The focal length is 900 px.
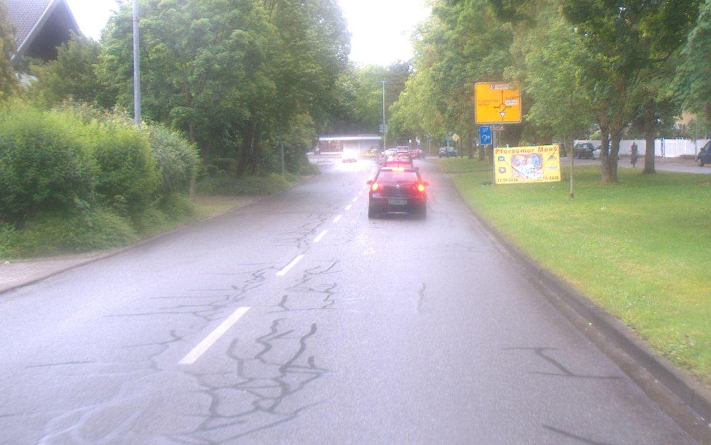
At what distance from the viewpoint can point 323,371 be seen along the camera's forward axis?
6.89 meters

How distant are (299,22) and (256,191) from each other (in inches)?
326

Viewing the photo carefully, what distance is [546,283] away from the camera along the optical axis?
12095 millimetres

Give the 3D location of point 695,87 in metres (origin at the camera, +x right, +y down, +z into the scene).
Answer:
(6.50, -2.47, 16.80)

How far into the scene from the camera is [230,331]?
8.53 meters

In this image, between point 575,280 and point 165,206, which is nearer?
point 575,280

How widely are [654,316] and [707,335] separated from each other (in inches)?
46.0

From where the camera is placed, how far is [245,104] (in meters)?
38.7

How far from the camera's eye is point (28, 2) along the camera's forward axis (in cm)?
5916

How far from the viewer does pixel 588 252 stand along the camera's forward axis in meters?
13.9

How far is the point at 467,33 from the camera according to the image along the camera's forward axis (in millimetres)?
54105

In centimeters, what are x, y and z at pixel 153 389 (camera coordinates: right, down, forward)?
(-141, 111, 651)

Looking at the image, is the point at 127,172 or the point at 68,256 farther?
the point at 127,172

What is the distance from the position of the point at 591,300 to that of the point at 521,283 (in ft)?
7.43

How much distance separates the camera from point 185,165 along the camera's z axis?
27.5 m

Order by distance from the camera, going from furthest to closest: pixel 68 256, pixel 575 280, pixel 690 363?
1. pixel 68 256
2. pixel 575 280
3. pixel 690 363

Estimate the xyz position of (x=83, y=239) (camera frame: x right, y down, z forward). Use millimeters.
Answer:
(-5443, 321, 18580)

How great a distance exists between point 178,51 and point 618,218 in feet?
59.9

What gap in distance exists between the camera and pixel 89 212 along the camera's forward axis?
1914cm

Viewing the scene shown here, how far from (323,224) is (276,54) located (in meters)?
17.6

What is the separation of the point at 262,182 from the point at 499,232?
26.4 metres

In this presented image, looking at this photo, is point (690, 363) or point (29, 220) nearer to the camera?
point (690, 363)

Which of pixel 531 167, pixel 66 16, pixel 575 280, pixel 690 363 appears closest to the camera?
pixel 690 363
